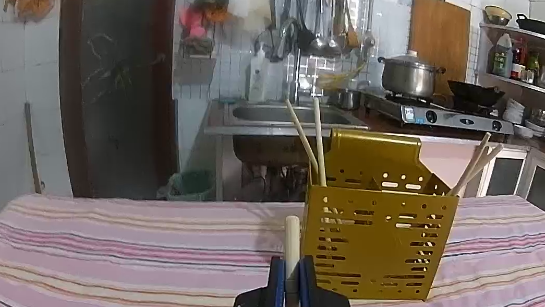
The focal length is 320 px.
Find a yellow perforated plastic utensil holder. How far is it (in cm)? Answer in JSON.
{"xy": [379, 221], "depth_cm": 30.2}
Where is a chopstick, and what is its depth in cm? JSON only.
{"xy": [321, 157], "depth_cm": 34.5}
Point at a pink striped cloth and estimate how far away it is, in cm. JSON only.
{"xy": [63, 282], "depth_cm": 28.9}
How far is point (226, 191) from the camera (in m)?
1.338
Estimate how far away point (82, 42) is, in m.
1.256
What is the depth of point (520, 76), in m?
1.525
